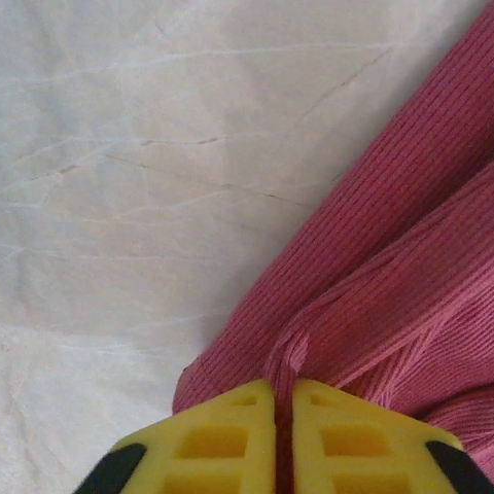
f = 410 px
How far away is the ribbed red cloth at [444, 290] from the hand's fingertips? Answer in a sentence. That's about 4.4 cm.
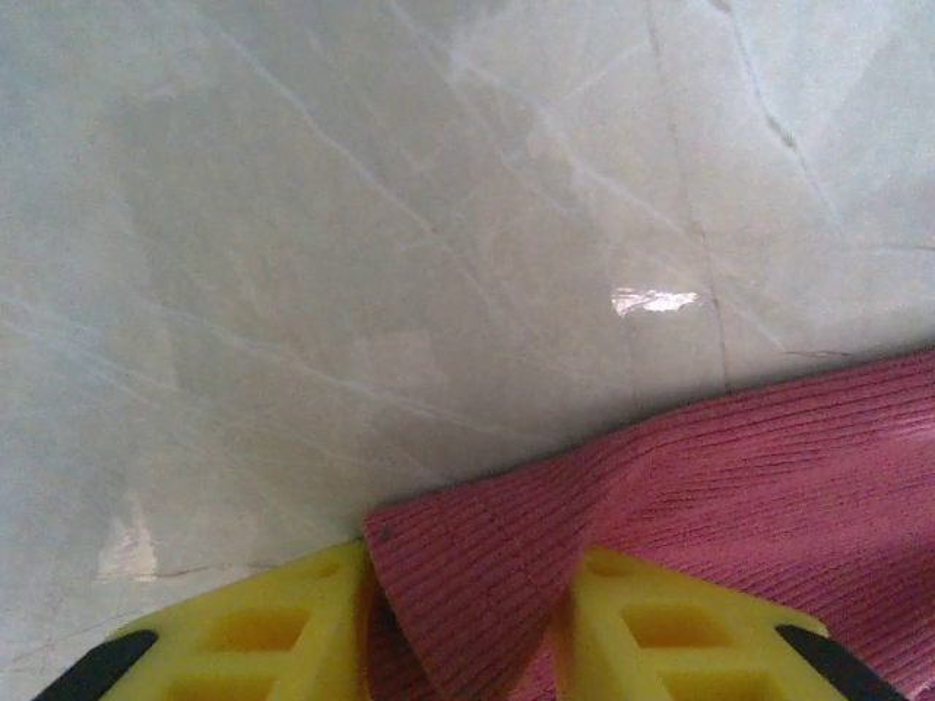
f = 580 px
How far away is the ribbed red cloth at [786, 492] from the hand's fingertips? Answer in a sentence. That's about 5.3 cm.
